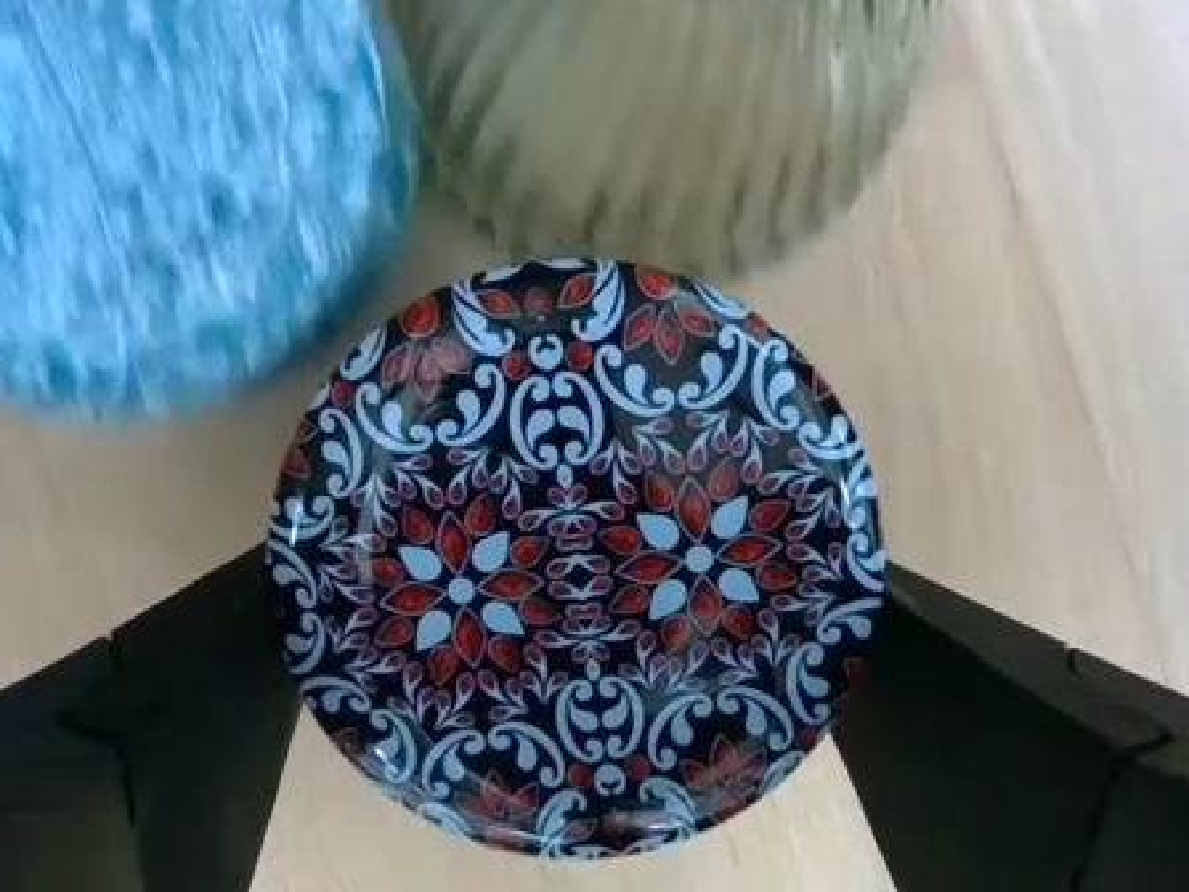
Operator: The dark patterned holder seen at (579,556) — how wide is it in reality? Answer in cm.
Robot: approximately 6.0 cm
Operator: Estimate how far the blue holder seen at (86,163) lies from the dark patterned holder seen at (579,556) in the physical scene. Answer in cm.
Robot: approximately 6.4 cm
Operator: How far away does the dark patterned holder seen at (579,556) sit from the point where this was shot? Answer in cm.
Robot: approximately 8.4 cm
